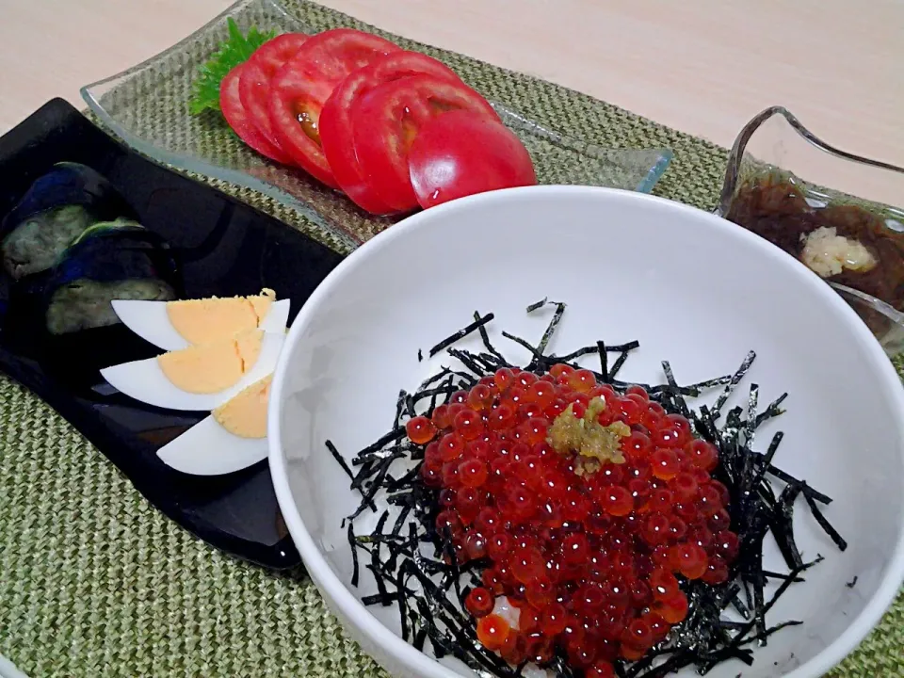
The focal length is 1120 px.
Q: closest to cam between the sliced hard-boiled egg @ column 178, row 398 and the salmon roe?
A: salmon roe
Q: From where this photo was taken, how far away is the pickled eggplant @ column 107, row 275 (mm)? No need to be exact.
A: 372
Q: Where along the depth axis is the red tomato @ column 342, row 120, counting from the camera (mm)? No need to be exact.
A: 400
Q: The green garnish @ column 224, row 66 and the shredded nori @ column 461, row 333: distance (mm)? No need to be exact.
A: 198
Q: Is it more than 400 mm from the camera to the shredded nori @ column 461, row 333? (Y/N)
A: N
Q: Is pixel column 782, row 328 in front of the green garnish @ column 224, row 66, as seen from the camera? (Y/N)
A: Y
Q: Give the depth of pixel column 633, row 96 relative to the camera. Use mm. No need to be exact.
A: 469
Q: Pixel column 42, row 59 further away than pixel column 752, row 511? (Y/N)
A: Y
